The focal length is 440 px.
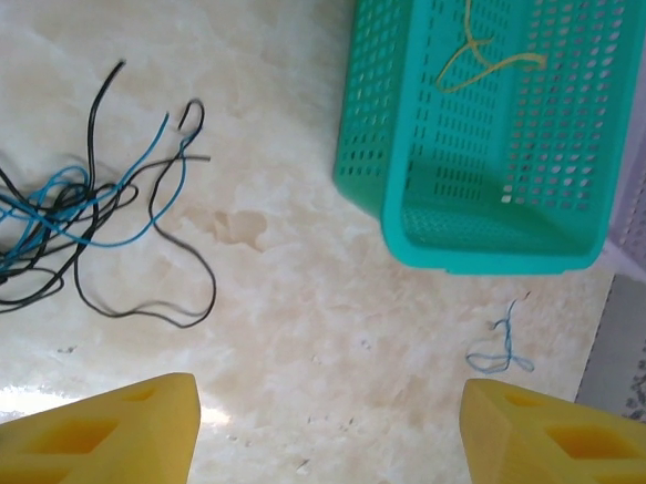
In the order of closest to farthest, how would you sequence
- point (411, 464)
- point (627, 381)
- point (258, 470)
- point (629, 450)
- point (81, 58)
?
point (629, 450) → point (81, 58) → point (258, 470) → point (411, 464) → point (627, 381)

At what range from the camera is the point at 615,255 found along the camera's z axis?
459mm

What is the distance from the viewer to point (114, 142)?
0.25 metres

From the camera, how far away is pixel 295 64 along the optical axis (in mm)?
305

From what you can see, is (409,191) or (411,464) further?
(411,464)

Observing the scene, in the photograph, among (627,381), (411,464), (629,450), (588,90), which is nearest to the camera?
(629,450)

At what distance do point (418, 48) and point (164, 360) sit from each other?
0.24 metres

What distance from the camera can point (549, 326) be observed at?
55.6cm

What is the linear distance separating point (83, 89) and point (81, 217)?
7.1cm

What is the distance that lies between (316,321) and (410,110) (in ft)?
0.62

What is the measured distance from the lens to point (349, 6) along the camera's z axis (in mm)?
321

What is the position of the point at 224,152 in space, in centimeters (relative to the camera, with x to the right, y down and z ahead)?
(-6.5, -5.9, 28.8)

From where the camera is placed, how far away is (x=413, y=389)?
43.0 cm

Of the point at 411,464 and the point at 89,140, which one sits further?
the point at 411,464

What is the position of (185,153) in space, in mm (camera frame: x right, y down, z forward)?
(-86, -56, 275)

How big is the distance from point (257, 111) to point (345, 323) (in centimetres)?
18.5

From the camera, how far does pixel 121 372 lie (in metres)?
0.28

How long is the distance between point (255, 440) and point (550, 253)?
0.896 ft

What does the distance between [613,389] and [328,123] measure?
0.64 meters

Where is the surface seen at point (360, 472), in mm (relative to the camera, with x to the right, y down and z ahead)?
(35, 216, 407)

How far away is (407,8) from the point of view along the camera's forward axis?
0.747 feet

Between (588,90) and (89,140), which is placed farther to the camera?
(588,90)

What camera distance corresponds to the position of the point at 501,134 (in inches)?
16.93
